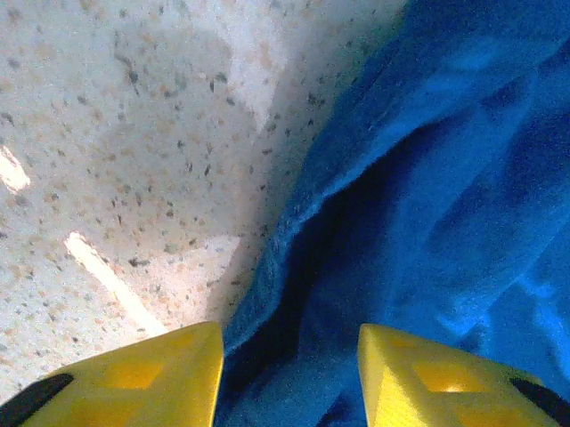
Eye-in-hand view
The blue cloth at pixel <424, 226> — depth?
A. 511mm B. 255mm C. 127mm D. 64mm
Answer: C.
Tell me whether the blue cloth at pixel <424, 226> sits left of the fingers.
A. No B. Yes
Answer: A.
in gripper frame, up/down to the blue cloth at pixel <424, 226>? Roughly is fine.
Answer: Up: 11mm
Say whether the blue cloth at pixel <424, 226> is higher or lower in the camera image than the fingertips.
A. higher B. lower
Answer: A.
